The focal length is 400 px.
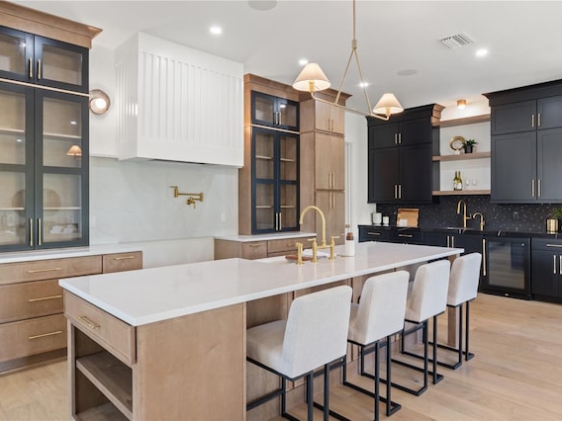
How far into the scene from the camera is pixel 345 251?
120 inches

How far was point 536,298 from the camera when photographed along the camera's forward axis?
5.11 m

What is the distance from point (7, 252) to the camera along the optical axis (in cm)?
317

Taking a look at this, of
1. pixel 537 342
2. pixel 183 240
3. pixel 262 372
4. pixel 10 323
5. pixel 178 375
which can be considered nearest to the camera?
pixel 178 375

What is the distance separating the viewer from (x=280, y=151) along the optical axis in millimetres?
5324

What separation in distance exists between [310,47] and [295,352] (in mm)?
3151

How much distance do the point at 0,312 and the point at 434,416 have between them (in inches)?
120

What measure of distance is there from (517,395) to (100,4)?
13.5ft

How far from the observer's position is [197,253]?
183 inches

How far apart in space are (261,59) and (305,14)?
1.13 m

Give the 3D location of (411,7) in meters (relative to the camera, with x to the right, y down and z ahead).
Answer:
(1.02, -1.60, 3.12)

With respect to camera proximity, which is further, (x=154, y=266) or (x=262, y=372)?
(x=154, y=266)

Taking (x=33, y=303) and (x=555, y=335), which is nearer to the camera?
(x=33, y=303)

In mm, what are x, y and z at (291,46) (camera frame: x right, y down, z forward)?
(103, -1616, 3928)

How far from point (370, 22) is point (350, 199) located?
380 centimetres

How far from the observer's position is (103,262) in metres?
3.38

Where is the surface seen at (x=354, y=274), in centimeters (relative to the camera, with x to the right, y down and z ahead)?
(43, 37, 233)

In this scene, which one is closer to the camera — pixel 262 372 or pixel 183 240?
pixel 262 372

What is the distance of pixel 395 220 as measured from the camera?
23.1 ft

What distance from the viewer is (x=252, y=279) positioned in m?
2.14

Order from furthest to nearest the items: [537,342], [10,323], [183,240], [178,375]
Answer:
1. [183,240]
2. [537,342]
3. [10,323]
4. [178,375]

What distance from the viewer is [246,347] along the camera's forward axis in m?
2.01

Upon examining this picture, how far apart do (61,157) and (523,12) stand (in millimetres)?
4075
